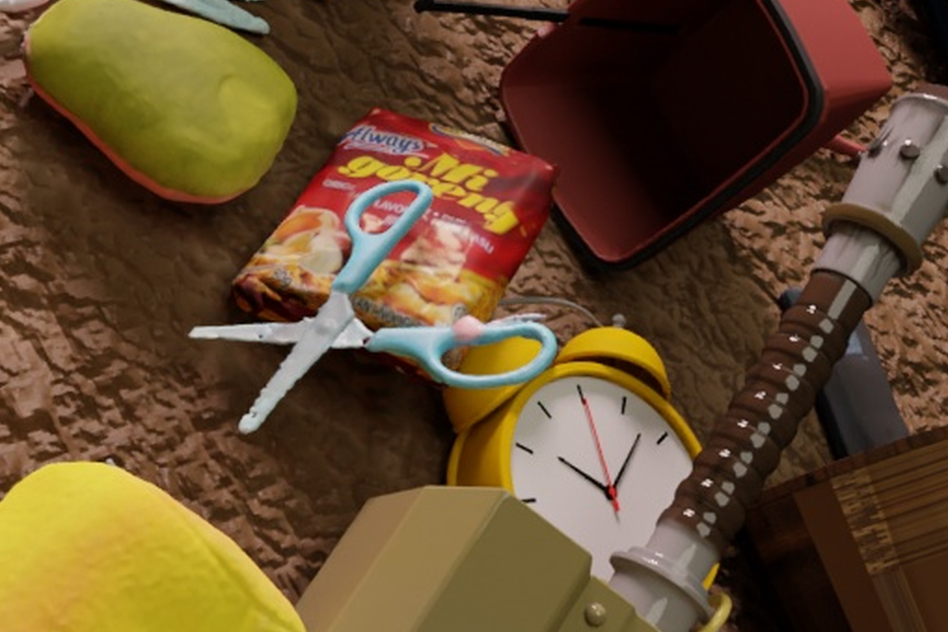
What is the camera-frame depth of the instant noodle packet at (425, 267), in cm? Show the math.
Opposite edges: (231, 300), (553, 168)
True span parallel to the image plane ≈ 14.1 cm
Span in the image = √((553 - 231)² + (300 - 168)²) = 348 px
Focal length ≈ 1710 px
Depth = focal length · true span / span in the image = 1710 · 14.1 / 348 = 69.3 cm
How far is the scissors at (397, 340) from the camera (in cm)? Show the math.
Opposite edges: (191, 331), (557, 351)
True span parallel to the image plane ≈ 13.5 cm
Span in the image = √((557 - 191)² + (351 - 331)²) = 367 px
Depth = focal length · true span / span in the image = 1710 · 13.5 / 367 = 62.9 cm
